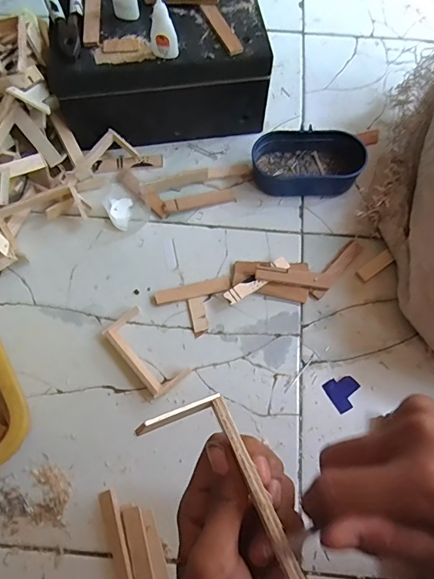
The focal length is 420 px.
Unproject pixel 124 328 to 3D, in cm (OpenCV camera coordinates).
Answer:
(-11.6, 4.9, 52.9)

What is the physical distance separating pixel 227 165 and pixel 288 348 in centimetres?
28.1

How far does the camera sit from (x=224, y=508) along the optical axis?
22.9 centimetres

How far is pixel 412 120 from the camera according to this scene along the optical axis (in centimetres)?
59.1

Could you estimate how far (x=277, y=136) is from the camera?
596mm

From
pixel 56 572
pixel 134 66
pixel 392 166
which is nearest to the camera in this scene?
pixel 56 572

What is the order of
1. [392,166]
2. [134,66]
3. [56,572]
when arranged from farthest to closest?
[392,166] > [134,66] > [56,572]

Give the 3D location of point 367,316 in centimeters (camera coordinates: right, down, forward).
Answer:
(19.4, 3.5, 54.2)

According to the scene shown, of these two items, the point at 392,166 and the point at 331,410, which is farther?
the point at 392,166

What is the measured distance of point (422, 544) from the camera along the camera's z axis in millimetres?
200

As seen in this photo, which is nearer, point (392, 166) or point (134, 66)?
point (134, 66)

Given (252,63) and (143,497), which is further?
(252,63)

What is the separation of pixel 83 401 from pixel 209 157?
1.248ft

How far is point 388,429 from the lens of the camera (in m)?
0.22

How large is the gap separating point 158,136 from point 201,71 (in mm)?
122

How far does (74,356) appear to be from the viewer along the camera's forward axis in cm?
51.7

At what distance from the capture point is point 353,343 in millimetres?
528

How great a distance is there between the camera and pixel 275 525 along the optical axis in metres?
0.22

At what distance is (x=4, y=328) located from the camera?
523 millimetres

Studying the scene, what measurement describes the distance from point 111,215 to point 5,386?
26.9 cm

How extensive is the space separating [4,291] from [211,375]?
0.949 feet

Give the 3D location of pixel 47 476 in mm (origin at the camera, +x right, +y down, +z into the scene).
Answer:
(-185, 204, 463)

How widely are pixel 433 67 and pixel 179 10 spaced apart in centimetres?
36.7
